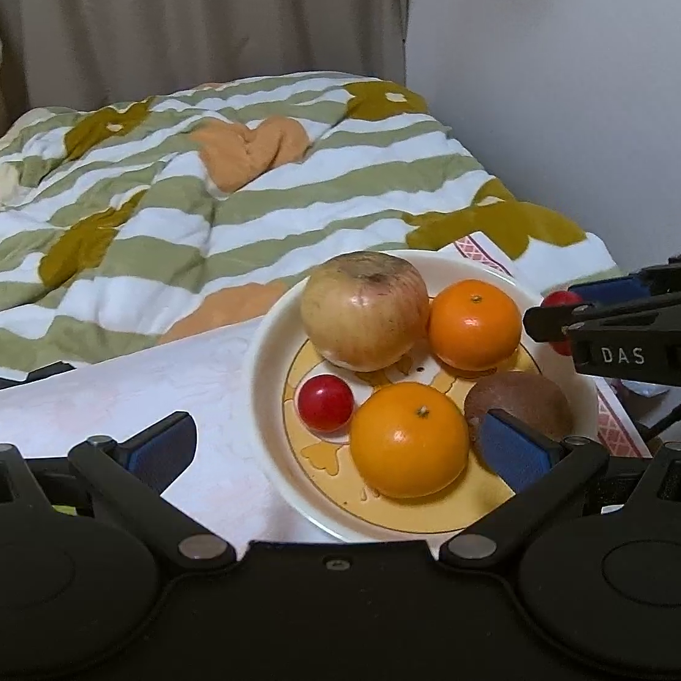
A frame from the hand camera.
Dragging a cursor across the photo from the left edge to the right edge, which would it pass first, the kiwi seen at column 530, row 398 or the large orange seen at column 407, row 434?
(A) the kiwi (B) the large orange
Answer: (B)
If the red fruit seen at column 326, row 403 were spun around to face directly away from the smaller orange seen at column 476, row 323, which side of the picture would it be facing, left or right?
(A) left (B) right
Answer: (A)
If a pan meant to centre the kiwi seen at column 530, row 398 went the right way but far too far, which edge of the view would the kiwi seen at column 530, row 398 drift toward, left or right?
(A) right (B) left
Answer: (B)
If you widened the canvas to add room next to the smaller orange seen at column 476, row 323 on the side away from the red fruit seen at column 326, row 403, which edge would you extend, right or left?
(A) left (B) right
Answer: (B)
